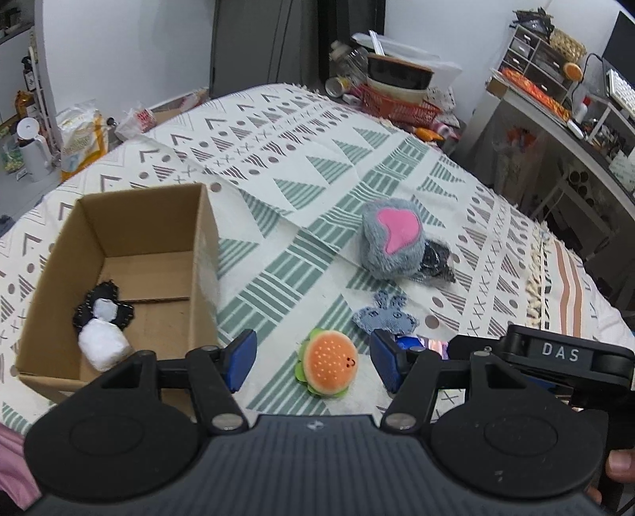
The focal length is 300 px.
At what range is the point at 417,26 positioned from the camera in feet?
2.352

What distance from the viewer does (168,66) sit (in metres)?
1.099

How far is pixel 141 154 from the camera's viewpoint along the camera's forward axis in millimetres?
409

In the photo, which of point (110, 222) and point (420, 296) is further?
point (420, 296)

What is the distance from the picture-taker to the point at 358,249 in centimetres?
34.5

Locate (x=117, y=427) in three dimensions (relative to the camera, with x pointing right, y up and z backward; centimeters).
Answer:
(-4.5, -3.7, -4.9)

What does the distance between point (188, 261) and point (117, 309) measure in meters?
0.099

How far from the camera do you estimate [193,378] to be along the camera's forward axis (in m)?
0.078

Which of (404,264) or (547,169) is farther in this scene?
(547,169)

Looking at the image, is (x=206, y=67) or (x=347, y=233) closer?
(x=347, y=233)

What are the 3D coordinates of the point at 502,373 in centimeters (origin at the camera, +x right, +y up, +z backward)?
(6.0, -3.5, -7.5)

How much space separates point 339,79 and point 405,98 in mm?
257

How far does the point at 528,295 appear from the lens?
0.387m

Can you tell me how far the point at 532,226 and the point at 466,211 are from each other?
0.197 metres

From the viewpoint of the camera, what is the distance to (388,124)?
0.598 m

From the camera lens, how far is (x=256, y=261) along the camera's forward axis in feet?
1.083

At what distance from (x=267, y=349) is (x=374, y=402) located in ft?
0.370
